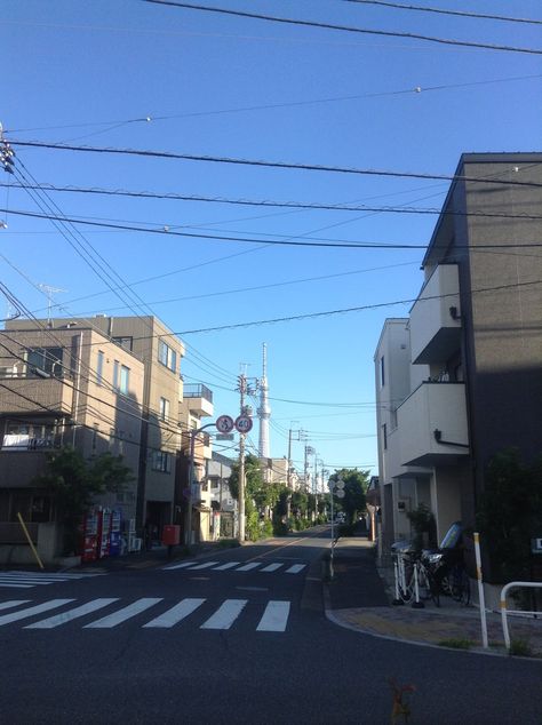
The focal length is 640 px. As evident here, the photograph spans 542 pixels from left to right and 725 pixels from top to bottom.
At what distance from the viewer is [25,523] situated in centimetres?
2627

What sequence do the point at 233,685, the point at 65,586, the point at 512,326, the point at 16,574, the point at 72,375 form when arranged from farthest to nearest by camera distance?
the point at 72,375 > the point at 16,574 > the point at 65,586 > the point at 512,326 > the point at 233,685

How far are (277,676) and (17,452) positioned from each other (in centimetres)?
2200

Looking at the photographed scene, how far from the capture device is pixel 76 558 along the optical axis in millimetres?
24875

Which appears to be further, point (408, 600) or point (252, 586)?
point (252, 586)

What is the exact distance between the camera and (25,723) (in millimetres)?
5250

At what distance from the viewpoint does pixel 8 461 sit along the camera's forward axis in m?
26.1

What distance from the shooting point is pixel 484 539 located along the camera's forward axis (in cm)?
1264

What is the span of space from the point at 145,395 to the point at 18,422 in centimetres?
1030

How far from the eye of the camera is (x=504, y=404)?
44.5 ft

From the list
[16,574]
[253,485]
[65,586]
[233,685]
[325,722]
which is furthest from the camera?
[253,485]

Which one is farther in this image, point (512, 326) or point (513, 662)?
point (512, 326)

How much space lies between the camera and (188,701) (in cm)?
595

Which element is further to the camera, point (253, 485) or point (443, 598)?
point (253, 485)

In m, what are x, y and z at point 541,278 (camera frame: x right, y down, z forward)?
(5.98, -1.86, 14.05)

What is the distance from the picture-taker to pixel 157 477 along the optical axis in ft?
125

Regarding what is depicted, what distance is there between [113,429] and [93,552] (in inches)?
272

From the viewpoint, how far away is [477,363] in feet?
45.1

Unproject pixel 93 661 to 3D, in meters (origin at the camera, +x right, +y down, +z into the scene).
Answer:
(-2.13, 3.58, 7.61)

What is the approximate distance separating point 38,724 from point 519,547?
9.57 m

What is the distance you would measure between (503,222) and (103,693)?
12.3m

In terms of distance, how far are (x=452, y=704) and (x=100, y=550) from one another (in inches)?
934

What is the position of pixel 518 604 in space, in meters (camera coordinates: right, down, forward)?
(4.65, 4.54, 11.95)
